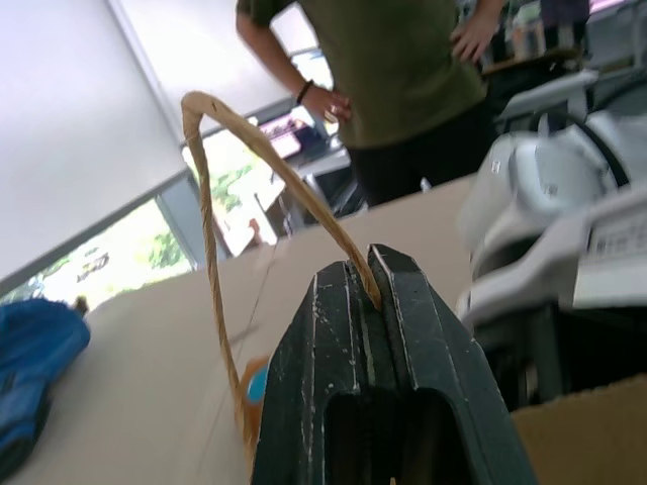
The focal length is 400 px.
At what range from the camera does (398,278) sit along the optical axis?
0.075m

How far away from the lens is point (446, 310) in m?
0.069

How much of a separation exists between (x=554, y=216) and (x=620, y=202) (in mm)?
32

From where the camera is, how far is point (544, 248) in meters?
0.121

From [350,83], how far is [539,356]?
0.915 m

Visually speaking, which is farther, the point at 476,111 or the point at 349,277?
the point at 476,111

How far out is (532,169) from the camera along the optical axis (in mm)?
152

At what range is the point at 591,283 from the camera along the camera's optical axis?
0.095 m

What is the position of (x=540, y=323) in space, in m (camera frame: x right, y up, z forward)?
(0.068, -0.025, 0.124)

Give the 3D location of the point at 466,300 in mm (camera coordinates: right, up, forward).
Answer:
(55, -22, 155)

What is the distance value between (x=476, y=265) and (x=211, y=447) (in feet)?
0.895

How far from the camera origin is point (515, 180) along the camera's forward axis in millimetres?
154

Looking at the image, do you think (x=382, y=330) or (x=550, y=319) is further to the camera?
(x=550, y=319)

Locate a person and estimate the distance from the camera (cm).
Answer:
[404, 82], 90.8 cm

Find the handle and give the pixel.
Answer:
[209,234]

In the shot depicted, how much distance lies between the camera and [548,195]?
144 millimetres

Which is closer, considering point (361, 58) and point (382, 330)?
point (382, 330)

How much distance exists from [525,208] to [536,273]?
0.033 m

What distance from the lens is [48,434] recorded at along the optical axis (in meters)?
0.435
